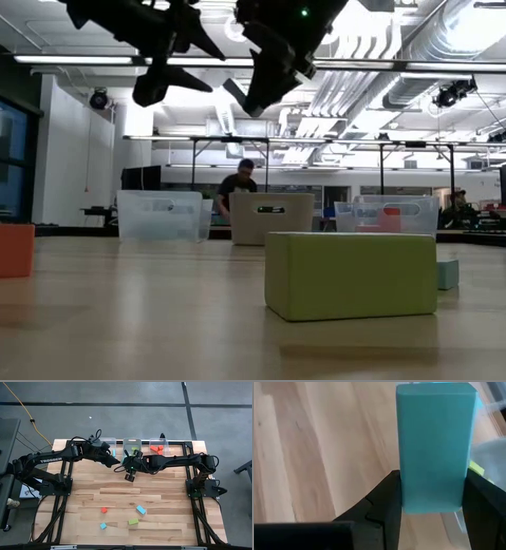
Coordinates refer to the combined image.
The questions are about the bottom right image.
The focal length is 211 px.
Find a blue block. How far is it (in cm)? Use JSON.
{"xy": [435, 445], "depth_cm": 8.5}
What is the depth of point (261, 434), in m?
0.263
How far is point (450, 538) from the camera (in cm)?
29.1
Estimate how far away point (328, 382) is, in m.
0.313
